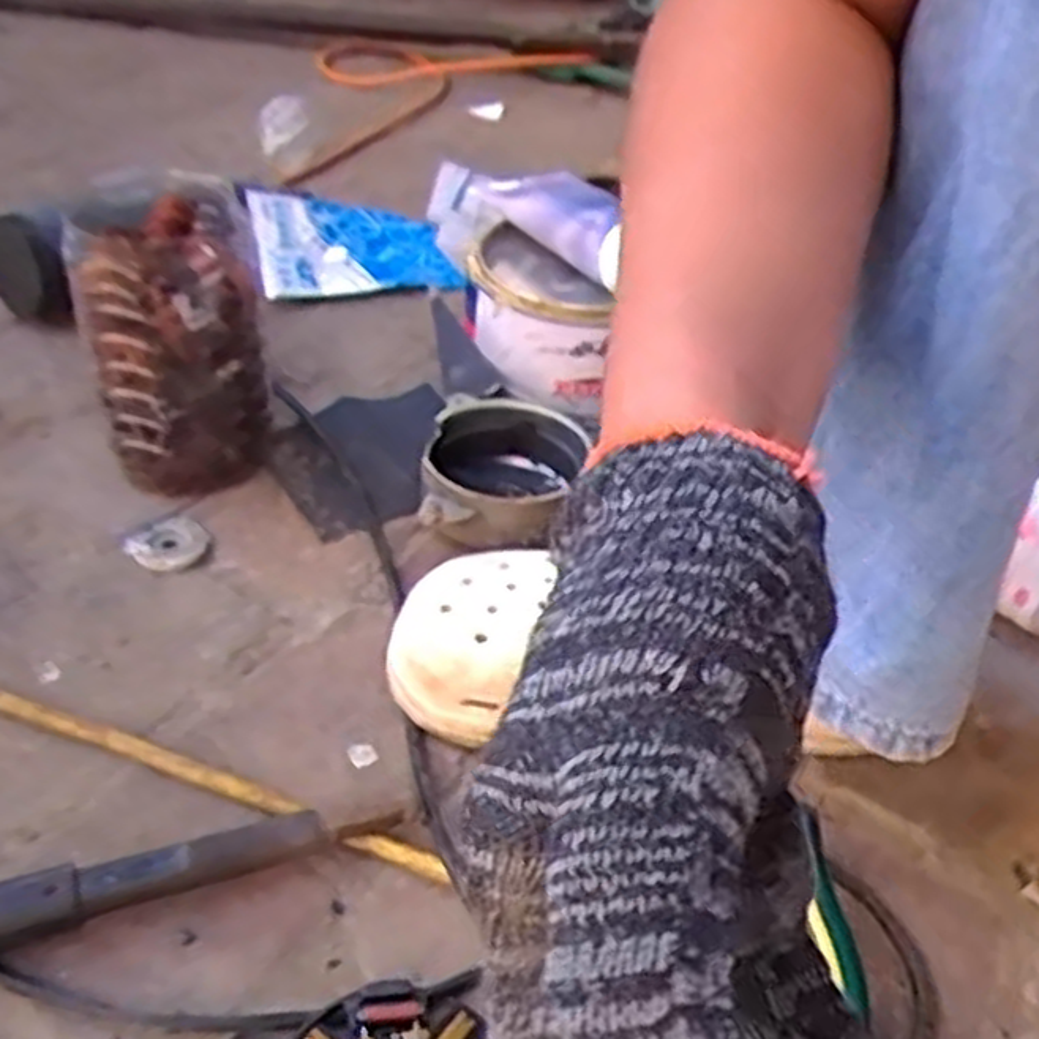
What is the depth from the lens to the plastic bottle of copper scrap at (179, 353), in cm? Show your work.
Opposite edges: (148, 185), (206, 495)
True size parallel to the image plane ≈ 18.6 cm
Size in the image = √((206 - 148)² + (495 - 185)²) = 315 px
Focal length ≈ 1100 px
Depth = focal length × true size / size in the image = 1100 × 18.6 / 315 = 65.0 cm
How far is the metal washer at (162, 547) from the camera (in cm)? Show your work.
Opposite edges: (132, 559), (209, 532)
True size parallel to the image plane ≈ 4.5 cm
Size in the image = √((209 - 132)² + (559 - 532)²) = 82 px
Depth = focal length × true size / size in the image = 1100 × 4.5 / 82 = 60.4 cm
